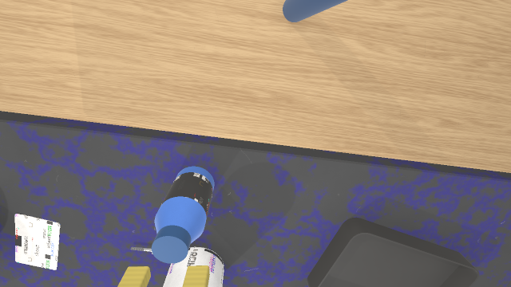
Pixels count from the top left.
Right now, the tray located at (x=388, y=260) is 13.8 inches from the gripper tips.
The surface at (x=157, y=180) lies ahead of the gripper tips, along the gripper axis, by 7.0 inches.
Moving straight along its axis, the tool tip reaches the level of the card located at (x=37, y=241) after 7.0 inches.
